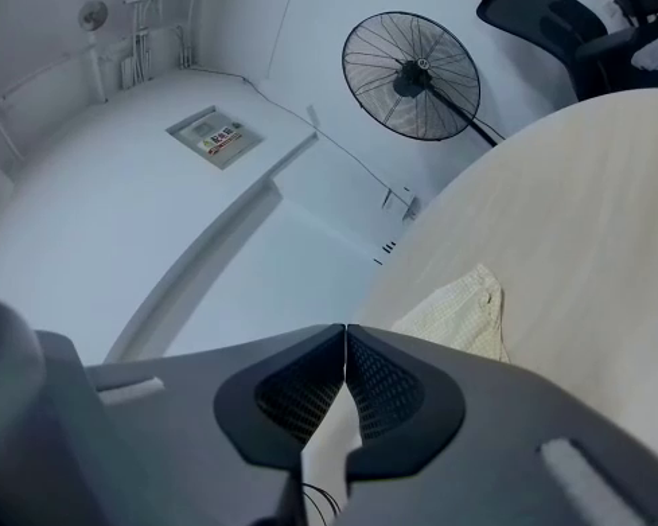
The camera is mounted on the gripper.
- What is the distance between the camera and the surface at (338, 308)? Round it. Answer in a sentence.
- The surface at (338, 308) has a depth from the camera of 1.16 metres.
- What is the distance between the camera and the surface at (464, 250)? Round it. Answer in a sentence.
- The surface at (464, 250) has a depth from the camera of 0.35 metres.
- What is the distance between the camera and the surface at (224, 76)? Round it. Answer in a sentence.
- The surface at (224, 76) has a depth from the camera of 1.31 metres.
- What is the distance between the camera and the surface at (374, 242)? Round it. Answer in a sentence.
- The surface at (374, 242) has a depth from the camera of 1.34 metres.
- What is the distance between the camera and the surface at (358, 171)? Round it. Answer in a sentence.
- The surface at (358, 171) has a depth from the camera of 1.48 metres.
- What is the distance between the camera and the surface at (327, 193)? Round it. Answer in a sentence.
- The surface at (327, 193) has a depth from the camera of 1.34 metres.
